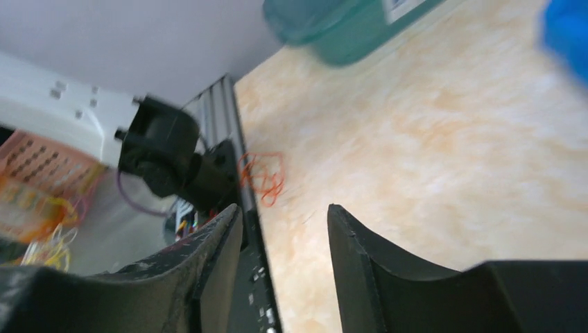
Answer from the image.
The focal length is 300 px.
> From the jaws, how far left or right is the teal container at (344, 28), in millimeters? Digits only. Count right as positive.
65
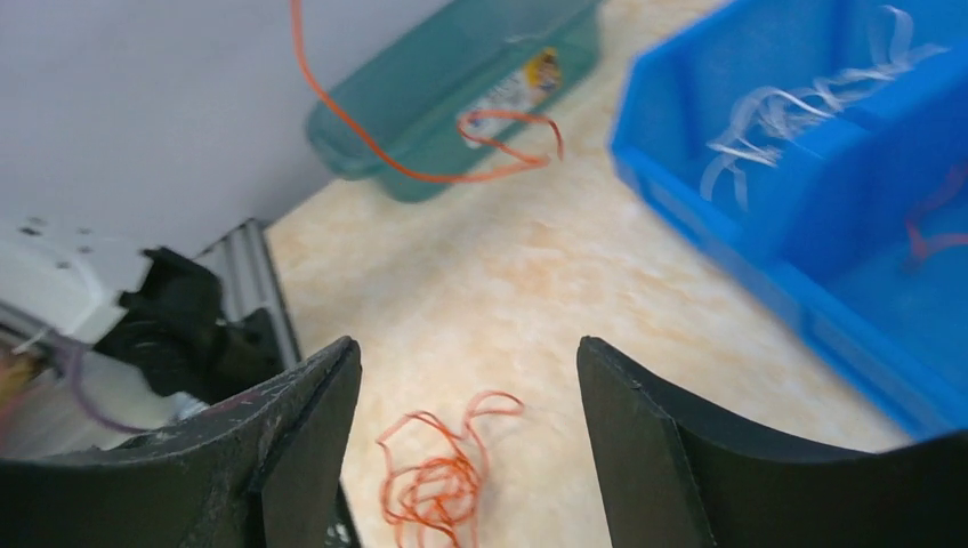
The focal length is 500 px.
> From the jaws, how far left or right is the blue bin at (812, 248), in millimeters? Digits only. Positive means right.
189
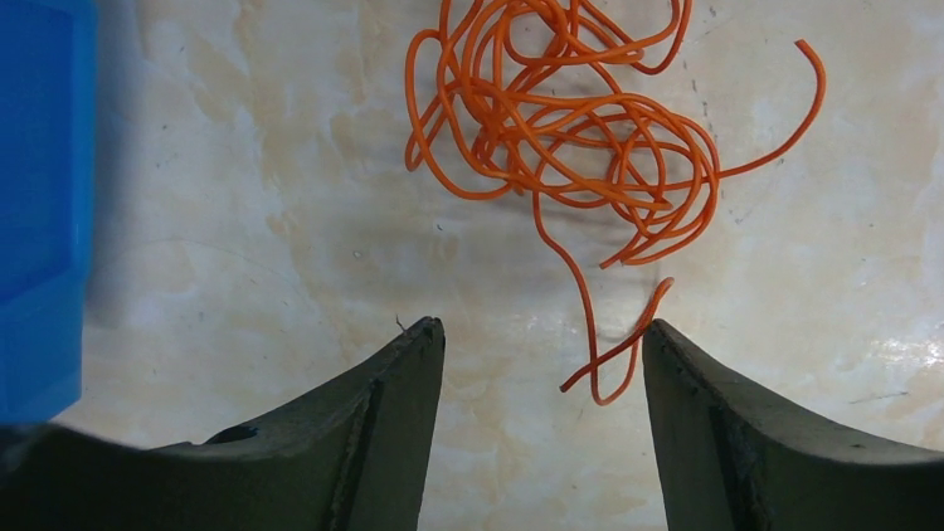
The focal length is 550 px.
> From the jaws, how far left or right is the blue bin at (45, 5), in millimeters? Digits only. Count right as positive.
-108
